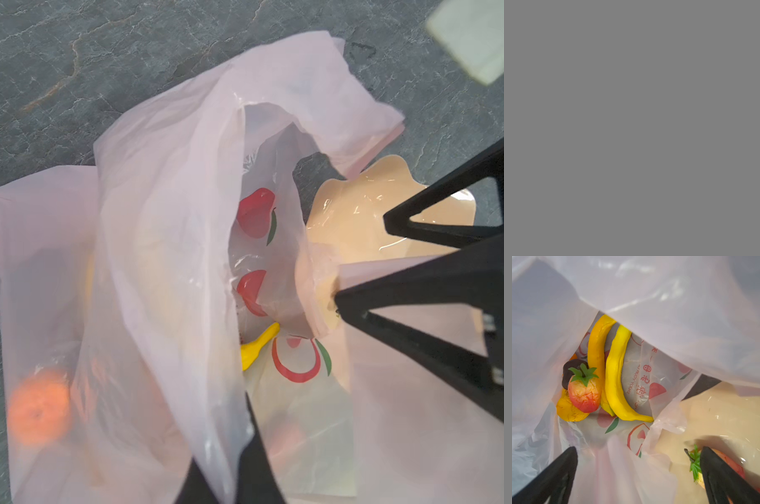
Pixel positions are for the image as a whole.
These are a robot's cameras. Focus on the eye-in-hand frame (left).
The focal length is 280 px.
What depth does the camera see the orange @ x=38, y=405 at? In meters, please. About 0.249 m.
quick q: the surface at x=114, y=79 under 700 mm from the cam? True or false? true
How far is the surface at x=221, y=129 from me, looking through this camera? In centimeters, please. 9.5 cm, roughly.
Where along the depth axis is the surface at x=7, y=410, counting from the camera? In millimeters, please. Estimated at 244 mm.
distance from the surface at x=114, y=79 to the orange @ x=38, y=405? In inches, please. roughly 13.8 in
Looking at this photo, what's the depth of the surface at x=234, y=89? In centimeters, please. Roughly 10.7 cm from the viewpoint.
